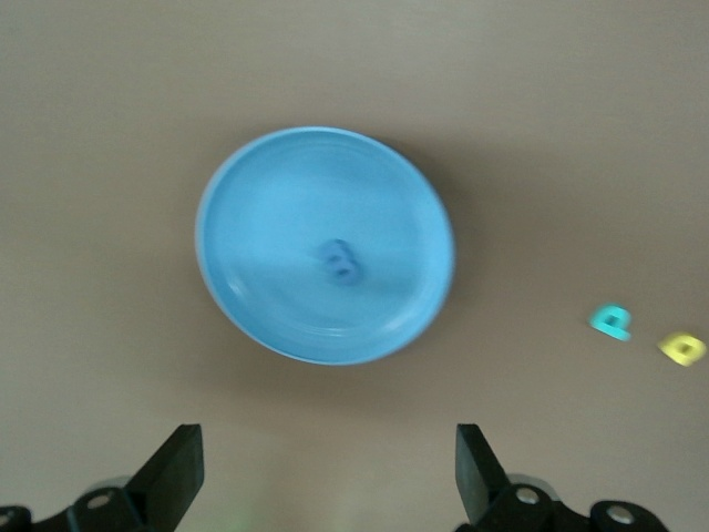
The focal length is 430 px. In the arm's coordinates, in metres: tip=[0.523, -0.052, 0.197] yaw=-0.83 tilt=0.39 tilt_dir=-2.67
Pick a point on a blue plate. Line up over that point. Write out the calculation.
Blue plate: at (326, 238)
Spot straight below the gripper: (371, 236)
Gap right in the image ≈ -0.035 m
Gap up in the image ≈ -0.003 m
Image right, in the arm's axes = (cos(yaw), sin(yaw)) = (cos(-0.83), sin(-0.83)) = (0.675, -0.738)
Image up, in the arm's axes = (-sin(yaw), cos(yaw)) = (0.738, 0.675)
Move = gap right × image right + gap up × image up = -0.035 × (0.675, -0.738) + (-0.003) × (0.738, 0.675) = (-0.026, 0.024) m
Target = tip + move = (0.523, -0.052) + (-0.026, 0.024) = (0.497, -0.028) m
Distance to move = √((-0.026)² + 0.024²) = 0.035 m
Lined up to begin with (within 0.02 m)? 0.035 ≥ 0.02, so no
